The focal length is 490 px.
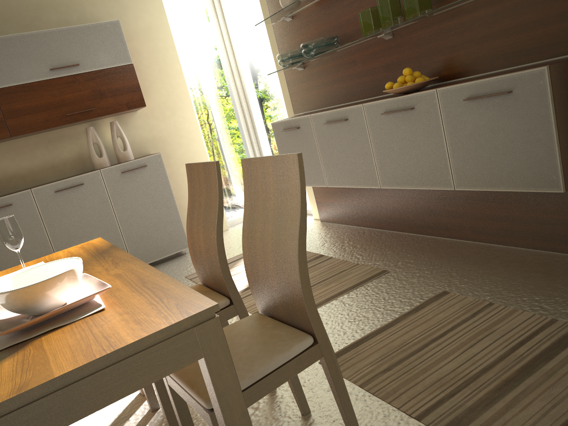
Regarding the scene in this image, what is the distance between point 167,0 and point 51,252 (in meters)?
2.77

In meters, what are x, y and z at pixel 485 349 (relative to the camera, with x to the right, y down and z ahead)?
(0.83, 0.56, 2.02)

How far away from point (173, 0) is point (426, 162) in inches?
139

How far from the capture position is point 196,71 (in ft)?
17.2

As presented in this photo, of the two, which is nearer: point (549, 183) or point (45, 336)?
point (45, 336)

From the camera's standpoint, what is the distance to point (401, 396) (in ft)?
6.11

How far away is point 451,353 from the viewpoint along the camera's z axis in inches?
80.8

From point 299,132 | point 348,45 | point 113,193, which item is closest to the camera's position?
point 348,45

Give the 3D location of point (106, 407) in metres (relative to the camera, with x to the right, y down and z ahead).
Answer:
(-0.85, 0.93, 2.35)

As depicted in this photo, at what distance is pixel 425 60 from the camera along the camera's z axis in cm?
306

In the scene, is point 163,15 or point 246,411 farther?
point 163,15

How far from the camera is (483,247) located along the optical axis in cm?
308

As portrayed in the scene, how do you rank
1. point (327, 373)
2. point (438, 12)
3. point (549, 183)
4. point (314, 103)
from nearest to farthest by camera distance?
point (327, 373) → point (549, 183) → point (438, 12) → point (314, 103)

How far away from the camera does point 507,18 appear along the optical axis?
8.33ft

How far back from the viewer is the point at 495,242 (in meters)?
3.07

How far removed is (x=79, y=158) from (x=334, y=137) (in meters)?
2.52

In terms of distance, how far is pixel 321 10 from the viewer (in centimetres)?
373

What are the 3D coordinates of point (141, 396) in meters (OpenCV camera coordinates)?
(-0.69, 0.89, 2.37)

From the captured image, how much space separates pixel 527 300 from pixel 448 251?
0.87m

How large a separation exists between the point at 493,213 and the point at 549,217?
1.16ft

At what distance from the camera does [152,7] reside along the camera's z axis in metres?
4.87

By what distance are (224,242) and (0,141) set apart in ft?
7.05

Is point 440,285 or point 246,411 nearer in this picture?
point 246,411
